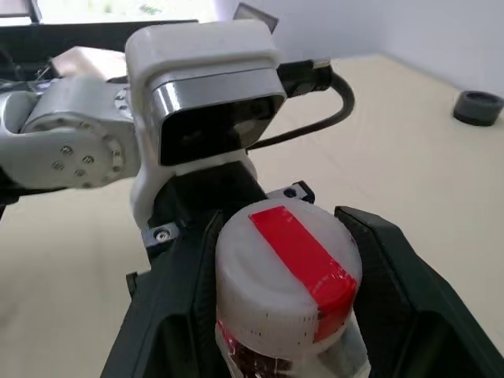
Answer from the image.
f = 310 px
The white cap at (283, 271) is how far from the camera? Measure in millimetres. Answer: 75 mm.
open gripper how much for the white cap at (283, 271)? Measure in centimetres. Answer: 3.5 cm.
